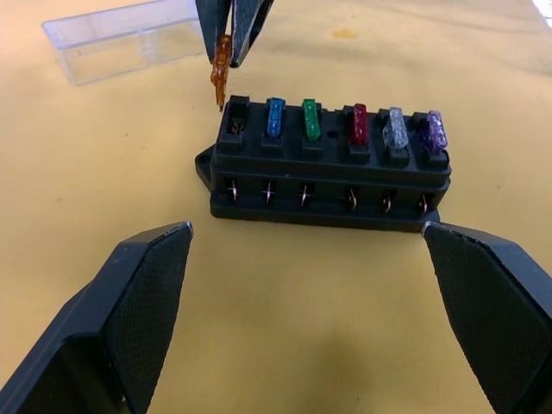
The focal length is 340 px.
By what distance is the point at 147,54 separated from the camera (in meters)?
0.21

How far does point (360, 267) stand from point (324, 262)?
0.046ft

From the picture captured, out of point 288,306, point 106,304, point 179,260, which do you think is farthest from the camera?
point 288,306

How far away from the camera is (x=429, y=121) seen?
0.443 ft

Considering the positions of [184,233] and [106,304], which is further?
[184,233]

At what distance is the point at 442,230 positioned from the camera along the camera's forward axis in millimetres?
92

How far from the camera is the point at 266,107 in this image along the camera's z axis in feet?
0.47

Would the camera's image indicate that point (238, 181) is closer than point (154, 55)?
Yes

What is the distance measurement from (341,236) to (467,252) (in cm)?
6.6

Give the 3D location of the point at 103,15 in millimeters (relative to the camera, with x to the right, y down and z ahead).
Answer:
(-103, -113, 200)

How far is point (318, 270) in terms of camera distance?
13.0 centimetres

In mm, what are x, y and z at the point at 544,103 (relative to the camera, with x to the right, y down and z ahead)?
(173, -65, 213)

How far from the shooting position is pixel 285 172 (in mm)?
132

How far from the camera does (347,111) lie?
14.1cm

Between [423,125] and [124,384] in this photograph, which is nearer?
[124,384]

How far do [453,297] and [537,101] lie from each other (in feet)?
0.66

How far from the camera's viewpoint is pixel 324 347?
11.0 cm

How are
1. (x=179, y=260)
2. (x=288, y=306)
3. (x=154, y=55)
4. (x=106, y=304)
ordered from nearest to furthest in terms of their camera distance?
(x=106, y=304)
(x=179, y=260)
(x=288, y=306)
(x=154, y=55)

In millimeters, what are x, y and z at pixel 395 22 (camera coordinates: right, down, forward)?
(99, -150, 276)

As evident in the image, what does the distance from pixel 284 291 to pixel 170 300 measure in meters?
0.05

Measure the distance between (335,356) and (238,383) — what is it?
3.2 cm

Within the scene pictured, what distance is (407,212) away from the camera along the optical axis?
14.0 cm

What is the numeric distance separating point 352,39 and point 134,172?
0.623 ft
